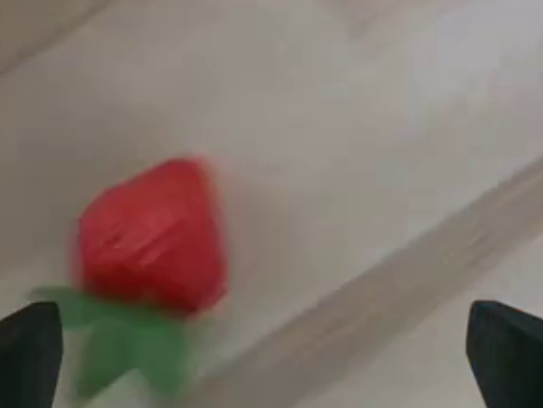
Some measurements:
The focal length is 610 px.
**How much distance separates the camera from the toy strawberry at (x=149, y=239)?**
I'd estimate 11.3 centimeters.

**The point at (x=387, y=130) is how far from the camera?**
15.2 centimeters or so.

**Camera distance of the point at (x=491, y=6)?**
15.8 centimeters or so.

